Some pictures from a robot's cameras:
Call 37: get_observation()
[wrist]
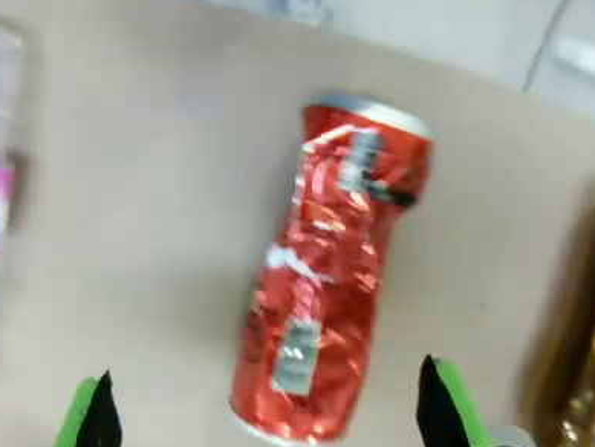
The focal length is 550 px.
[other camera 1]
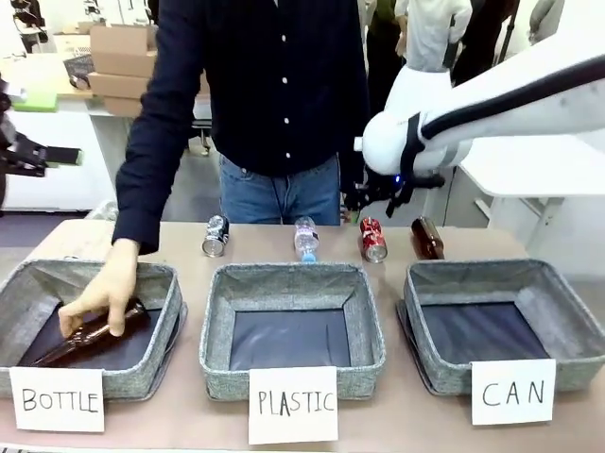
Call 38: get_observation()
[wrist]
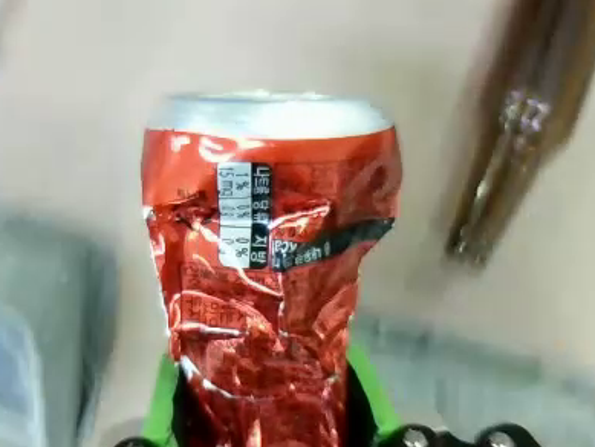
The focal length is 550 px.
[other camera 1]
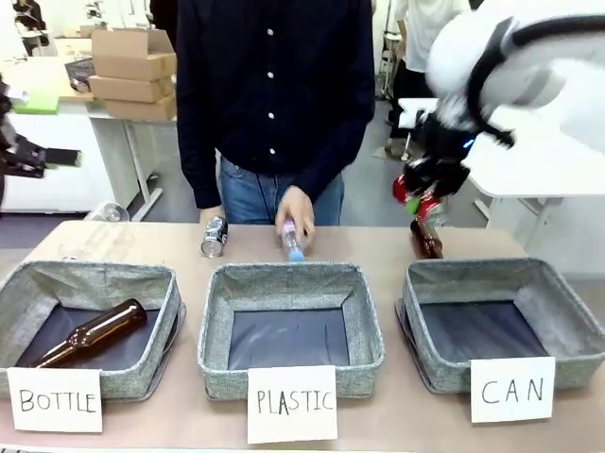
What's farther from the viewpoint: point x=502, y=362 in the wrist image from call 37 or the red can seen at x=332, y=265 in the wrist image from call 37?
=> point x=502, y=362 in the wrist image from call 37
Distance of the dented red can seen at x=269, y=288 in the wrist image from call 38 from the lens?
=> 108 mm
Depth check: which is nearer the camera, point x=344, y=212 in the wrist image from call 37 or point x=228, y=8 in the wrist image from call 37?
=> point x=344, y=212 in the wrist image from call 37
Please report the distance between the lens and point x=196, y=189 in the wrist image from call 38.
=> 105 mm
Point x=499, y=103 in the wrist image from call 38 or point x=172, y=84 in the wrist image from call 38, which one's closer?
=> point x=499, y=103 in the wrist image from call 38
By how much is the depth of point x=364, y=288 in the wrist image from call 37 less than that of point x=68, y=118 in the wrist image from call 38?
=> 131 mm
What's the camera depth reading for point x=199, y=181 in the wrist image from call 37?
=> 235 mm
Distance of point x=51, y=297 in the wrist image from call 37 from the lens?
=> 241 mm
